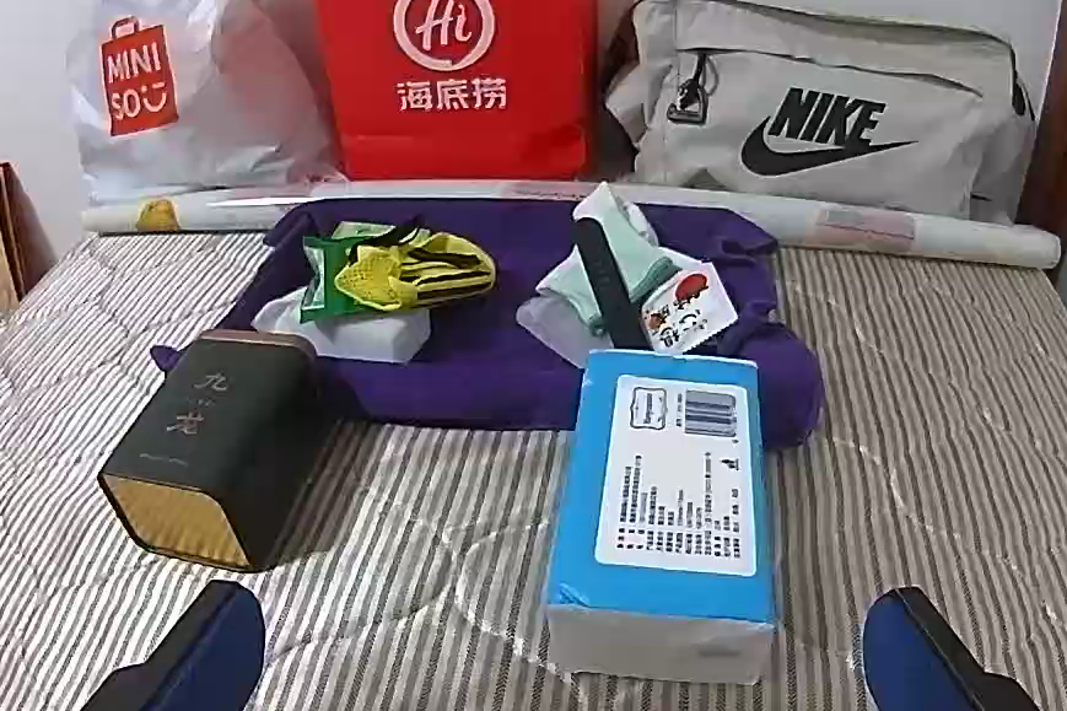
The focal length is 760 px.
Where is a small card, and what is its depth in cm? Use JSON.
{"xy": [689, 311], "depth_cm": 45.4}
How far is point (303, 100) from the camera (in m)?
0.628
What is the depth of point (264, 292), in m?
0.491
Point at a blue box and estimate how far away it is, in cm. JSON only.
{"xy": [662, 554], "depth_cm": 29.0}
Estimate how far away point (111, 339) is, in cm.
51.2
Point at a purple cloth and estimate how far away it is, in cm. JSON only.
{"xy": [478, 371], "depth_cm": 41.5}
